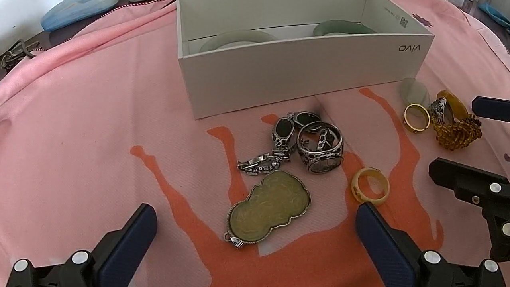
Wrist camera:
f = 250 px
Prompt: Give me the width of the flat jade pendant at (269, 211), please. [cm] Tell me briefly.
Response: Approximately 2.2 cm.

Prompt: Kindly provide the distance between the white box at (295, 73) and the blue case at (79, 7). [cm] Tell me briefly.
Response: roughly 35.4 cm

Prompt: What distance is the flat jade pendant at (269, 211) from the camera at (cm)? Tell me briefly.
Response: 11.5 cm from the camera.

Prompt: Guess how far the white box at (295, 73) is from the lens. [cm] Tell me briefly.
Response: It's 14.1 cm away.

